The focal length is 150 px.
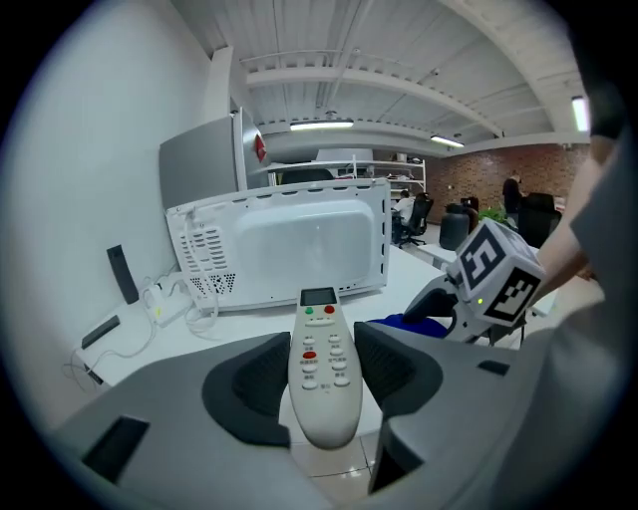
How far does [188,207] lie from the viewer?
0.222 meters

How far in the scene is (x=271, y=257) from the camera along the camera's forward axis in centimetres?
26.2

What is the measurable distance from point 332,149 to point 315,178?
3375 mm

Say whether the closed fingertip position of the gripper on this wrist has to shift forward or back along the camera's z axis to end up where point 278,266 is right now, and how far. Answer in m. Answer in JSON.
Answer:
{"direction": "forward", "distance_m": 0.161}

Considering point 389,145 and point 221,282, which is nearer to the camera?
point 221,282

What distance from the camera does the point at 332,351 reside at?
83mm

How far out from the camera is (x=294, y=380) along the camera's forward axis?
0.224 feet

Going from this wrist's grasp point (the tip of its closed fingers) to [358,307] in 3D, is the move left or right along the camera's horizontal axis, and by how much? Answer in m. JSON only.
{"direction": "right", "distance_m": 0.074}

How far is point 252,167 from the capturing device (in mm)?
704

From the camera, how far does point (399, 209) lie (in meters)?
2.897

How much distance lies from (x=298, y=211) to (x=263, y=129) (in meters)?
3.643

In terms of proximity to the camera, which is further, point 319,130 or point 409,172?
point 409,172

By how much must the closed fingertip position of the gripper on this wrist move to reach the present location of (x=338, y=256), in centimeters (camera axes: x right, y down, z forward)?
(2.5, -4.5, 16.9)

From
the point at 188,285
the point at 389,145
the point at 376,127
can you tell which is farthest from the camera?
the point at 389,145

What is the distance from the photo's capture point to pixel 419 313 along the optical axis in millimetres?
217

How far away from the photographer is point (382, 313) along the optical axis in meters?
0.286

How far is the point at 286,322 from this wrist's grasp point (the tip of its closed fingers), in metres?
0.217

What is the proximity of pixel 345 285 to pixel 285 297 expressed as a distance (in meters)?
0.130

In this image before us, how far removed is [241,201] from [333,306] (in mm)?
233

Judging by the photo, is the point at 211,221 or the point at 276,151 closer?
the point at 211,221

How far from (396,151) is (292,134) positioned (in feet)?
9.264

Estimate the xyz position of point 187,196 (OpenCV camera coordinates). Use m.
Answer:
(-0.690, -0.289, 0.605)

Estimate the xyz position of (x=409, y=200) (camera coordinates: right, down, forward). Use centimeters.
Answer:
(181.6, -106.3, 275.2)

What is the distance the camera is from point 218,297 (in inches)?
11.20

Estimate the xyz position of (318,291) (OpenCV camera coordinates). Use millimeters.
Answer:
(-2, 34, 127)

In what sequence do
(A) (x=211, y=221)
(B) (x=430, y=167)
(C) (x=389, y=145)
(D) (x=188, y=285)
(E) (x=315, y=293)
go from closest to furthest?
(E) (x=315, y=293) → (A) (x=211, y=221) → (D) (x=188, y=285) → (C) (x=389, y=145) → (B) (x=430, y=167)

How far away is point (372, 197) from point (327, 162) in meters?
3.188
